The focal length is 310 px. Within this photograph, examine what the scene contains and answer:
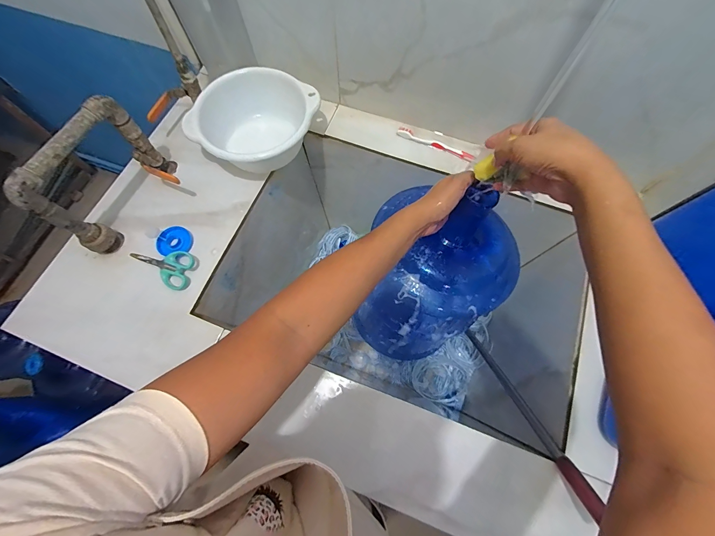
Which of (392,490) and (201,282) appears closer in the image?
(392,490)

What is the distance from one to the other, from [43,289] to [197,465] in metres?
0.52

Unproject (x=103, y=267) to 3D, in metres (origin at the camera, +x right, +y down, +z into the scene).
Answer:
(-0.437, 0.000, 0.526)

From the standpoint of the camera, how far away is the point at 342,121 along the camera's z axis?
2.082 ft

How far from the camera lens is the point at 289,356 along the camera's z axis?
0.28 metres

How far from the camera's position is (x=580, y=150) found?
258 millimetres

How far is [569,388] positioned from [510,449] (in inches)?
5.25

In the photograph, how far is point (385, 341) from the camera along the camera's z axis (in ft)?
2.20

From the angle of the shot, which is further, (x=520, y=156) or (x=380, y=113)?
(x=380, y=113)

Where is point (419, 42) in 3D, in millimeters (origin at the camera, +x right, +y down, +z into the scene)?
(97, -354, 480)

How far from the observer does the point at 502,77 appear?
0.47 metres

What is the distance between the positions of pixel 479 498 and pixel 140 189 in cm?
74.9

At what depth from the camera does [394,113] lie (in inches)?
24.10

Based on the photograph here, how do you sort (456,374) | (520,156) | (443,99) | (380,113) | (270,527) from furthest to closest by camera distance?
(456,374), (380,113), (443,99), (520,156), (270,527)

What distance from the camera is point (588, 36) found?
0.40m

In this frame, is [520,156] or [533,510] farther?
[533,510]

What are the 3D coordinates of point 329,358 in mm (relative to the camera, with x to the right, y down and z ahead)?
(-77, 245, 833)

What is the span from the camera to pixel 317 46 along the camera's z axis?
55.3 centimetres

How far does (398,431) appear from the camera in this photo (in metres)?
0.44

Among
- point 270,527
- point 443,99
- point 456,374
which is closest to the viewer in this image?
point 270,527

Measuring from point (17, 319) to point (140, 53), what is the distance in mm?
926

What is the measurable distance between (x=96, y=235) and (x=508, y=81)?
2.283ft

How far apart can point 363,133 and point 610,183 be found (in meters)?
0.48
